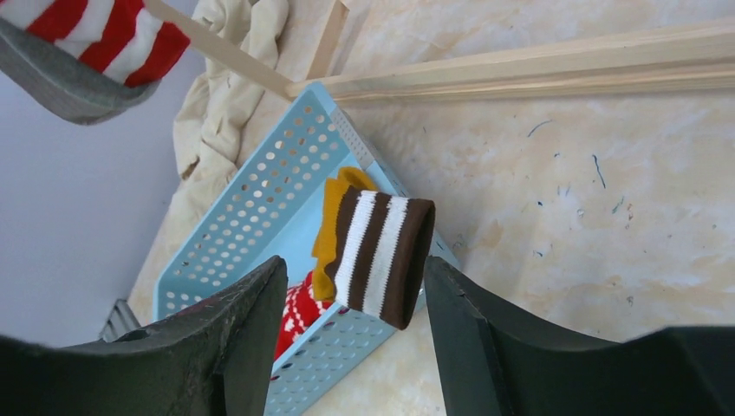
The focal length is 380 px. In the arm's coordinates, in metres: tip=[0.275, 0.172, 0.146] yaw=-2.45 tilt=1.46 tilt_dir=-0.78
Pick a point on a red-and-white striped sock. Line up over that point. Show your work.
Red-and-white striped sock: pixel (95, 30)
Where the gripper would land: (496, 327)
Offset right in the picture ≈ -0.137 m
Offset up in the picture ≈ 0.164 m
Picture right, in the arm's axes = (cos(yaw), sin(yaw)) = (cos(-2.45), sin(-2.45)) = (-0.770, -0.638)
Picture up, in the arm's axes = (-sin(yaw), cos(yaw)) = (0.638, -0.770)
Move = offset right × picture right + offset up × picture up = -0.137 × (-0.770, -0.638) + 0.164 × (0.638, -0.770) = (0.210, -0.039) m
Target = tip + move = (0.275, 0.172) + (0.210, -0.039) = (0.485, 0.133) m
Length of the move = √(0.210² + (-0.039)²) = 0.214 m
Lined up before moving (within 0.02 m)? 0.214 ≥ 0.02, so no
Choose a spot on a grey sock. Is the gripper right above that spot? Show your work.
Grey sock: pixel (61, 82)
Where the gripper would land: (496, 327)
Offset right in the picture ≈ -0.170 m
Offset up in the picture ≈ 0.138 m
Picture right, in the arm's axes = (cos(yaw), sin(yaw)) = (cos(-2.45), sin(-2.45)) = (-0.770, -0.638)
Picture up, in the arm's axes = (-sin(yaw), cos(yaw)) = (0.638, -0.770)
Move = offset right × picture right + offset up × picture up = -0.170 × (-0.770, -0.638) + 0.138 × (0.638, -0.770) = (0.219, 0.002) m
Target = tip + move = (0.275, 0.172) + (0.219, 0.002) = (0.494, 0.174) m
Length of the move = √(0.219² + 0.002²) = 0.219 m
Lined up (within 0.02 m)? 0.219 ≥ 0.02, so no
